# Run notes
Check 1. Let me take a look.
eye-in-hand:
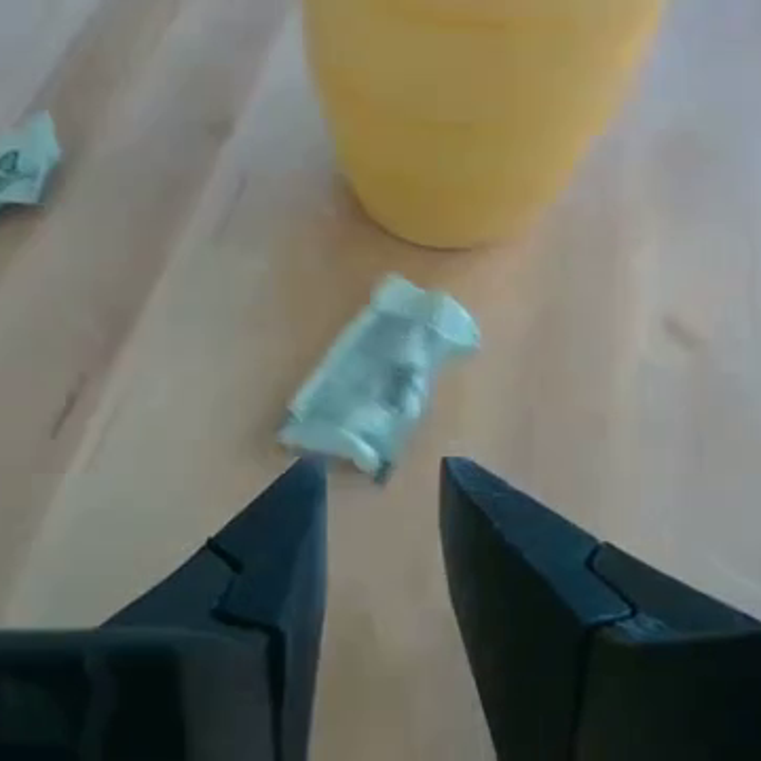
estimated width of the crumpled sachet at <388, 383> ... 0.029 meters
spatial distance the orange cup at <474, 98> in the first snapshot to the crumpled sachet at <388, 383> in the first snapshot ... 0.067 meters
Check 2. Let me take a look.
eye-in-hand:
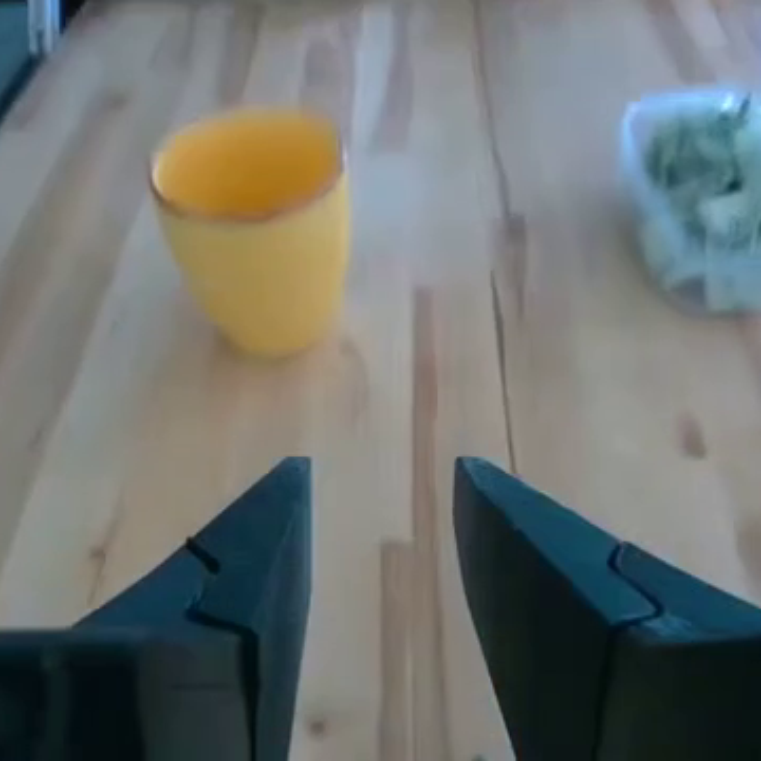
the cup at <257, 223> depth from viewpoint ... 0.282 meters
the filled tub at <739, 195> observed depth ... 0.334 meters
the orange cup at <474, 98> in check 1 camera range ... 0.146 meters
